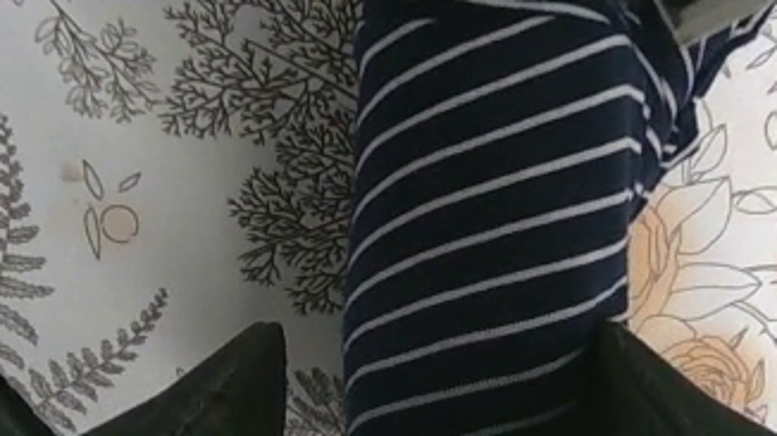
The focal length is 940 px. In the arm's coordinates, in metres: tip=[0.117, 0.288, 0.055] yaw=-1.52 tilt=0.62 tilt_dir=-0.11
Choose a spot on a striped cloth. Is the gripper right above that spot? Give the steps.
Striped cloth: at (525, 106)
Going straight down, the gripper lands at: (435, 345)
Offset right in the picture ≈ 0.011 m
Offset up in the picture ≈ 0.039 m
Picture right, in the arm's axes = (cos(yaw), sin(yaw)) = (cos(-1.52), sin(-1.52)) = (0.051, -0.999)
Picture up, in the arm's axes = (-sin(yaw), cos(yaw)) = (0.999, 0.051)
Move = offset right · picture right + offset up · picture up = 0.011 · (0.051, -0.999) + 0.039 · (0.999, 0.051) = (0.040, -0.009) m
New position = tip + move = (0.117, 0.288) + (0.040, -0.009) = (0.157, 0.279) m
Length of the move = √(0.040² + (-0.009)²) = 0.041 m
Lined up (within 0.02 m)? 0.041 ≥ 0.02, so no
